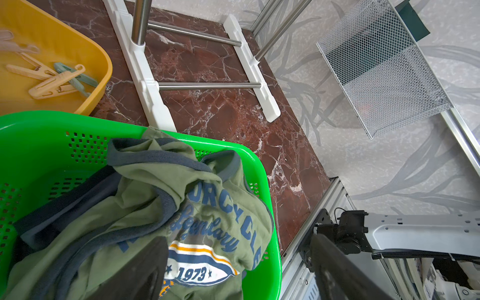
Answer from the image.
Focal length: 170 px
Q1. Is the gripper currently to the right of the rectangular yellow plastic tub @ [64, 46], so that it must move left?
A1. Yes

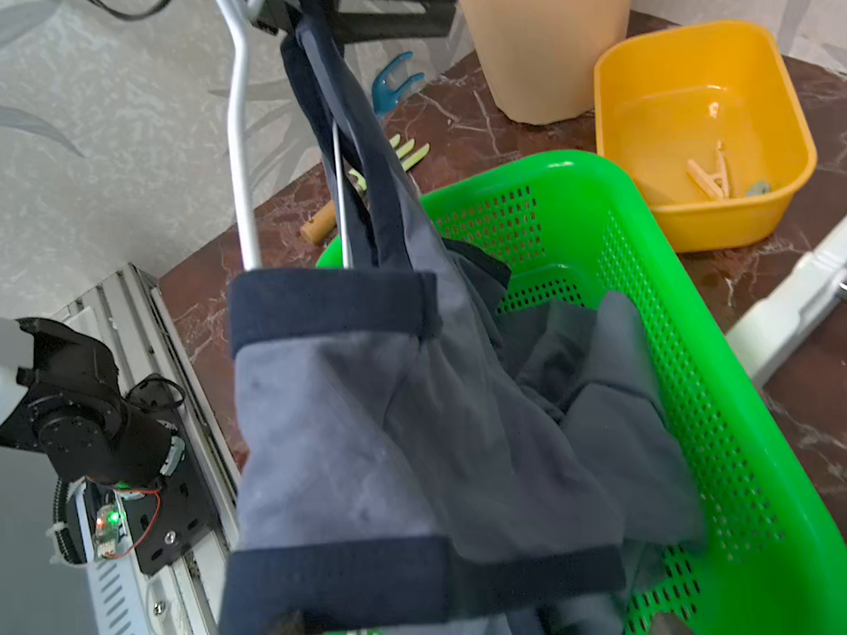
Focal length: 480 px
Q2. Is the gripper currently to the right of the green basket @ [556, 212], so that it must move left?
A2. No

